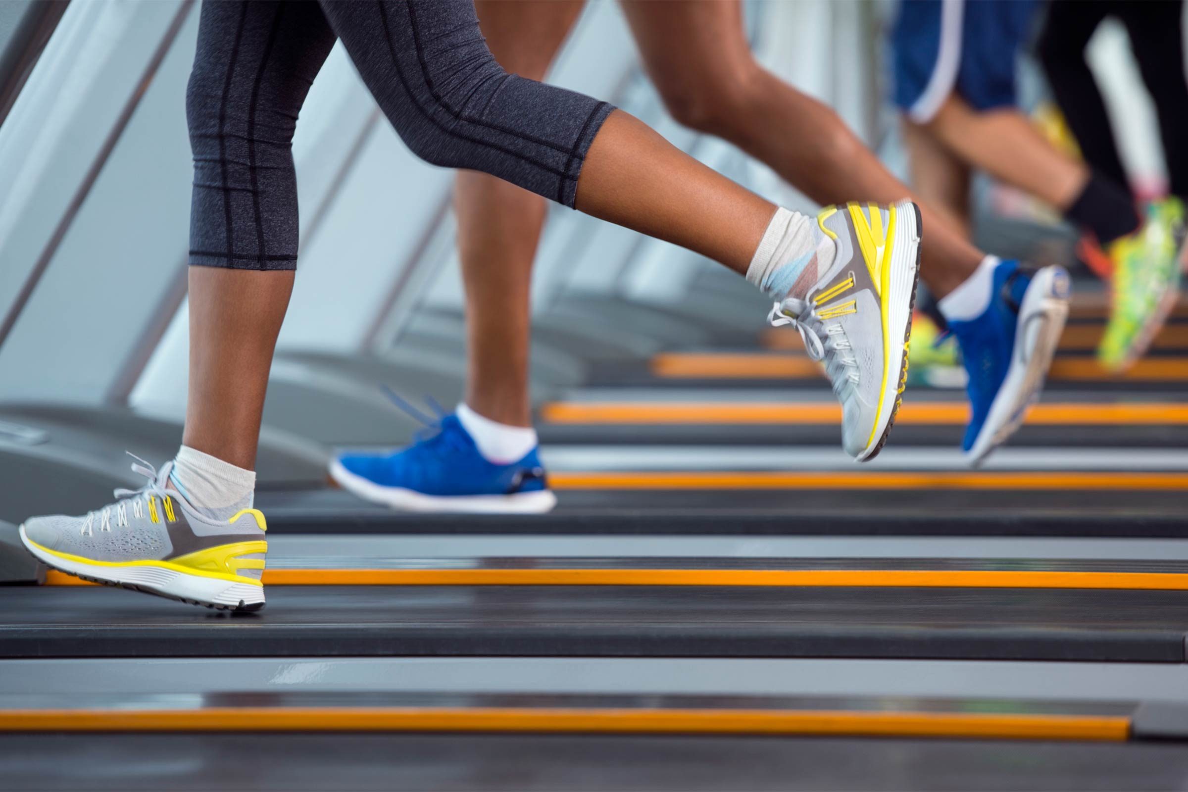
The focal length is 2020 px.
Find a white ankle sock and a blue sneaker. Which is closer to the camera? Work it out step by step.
White ankle sock: at (790, 255), depth ≈ 199.4 cm
Blue sneaker: at (447, 476), depth ≈ 259.4 cm
Compare the depths: 199.4 < 259.4
Closer to the camera: white ankle sock
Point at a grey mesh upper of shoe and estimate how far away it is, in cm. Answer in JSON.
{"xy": [845, 334], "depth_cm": 204.9}
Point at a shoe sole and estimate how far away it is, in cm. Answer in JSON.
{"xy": [897, 320], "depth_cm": 205.0}
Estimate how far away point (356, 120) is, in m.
3.429
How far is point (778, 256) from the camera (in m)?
1.989
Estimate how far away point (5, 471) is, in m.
2.413
